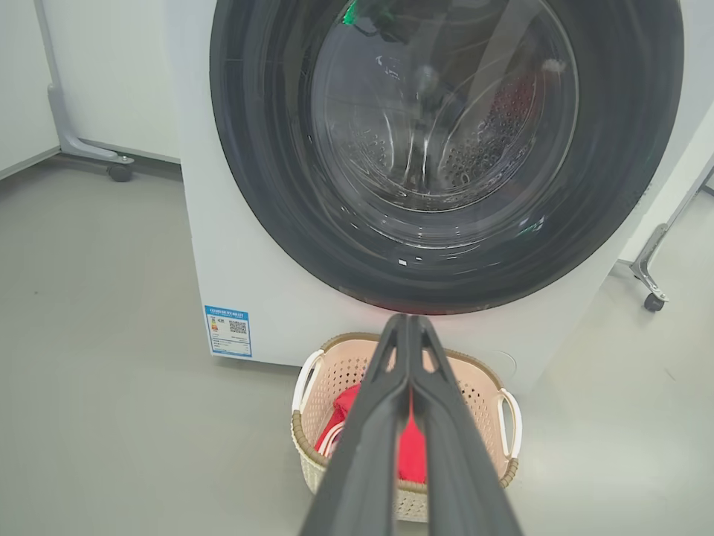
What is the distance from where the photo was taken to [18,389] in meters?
0.55

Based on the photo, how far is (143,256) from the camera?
828 millimetres

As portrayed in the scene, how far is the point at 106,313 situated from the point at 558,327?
75.8 centimetres

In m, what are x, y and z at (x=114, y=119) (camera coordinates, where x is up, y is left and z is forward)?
(0.368, 0.596, 0.954)

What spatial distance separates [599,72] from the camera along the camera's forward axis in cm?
32.1

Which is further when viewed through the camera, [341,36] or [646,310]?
[646,310]

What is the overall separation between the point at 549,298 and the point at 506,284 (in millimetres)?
107

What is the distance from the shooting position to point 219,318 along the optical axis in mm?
576

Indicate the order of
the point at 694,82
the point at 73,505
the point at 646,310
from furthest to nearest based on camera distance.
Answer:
1. the point at 646,310
2. the point at 73,505
3. the point at 694,82

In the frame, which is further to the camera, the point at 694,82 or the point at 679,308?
the point at 679,308

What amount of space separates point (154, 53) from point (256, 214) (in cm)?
68.2

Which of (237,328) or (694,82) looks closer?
(694,82)

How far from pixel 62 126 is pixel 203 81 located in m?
0.82

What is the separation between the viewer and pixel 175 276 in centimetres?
78.8

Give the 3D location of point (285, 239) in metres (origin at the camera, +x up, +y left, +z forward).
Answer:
(0.033, 0.083, 0.442)

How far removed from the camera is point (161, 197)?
40.65 inches

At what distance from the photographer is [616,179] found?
347 millimetres

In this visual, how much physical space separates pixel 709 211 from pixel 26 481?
3.23m

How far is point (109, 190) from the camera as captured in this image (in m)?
1.02

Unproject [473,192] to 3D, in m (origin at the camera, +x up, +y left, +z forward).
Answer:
(0.094, -0.147, 0.445)

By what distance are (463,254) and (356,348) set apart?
0.22 meters

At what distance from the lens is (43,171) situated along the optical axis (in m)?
1.04

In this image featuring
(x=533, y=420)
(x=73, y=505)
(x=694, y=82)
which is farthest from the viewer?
(x=533, y=420)
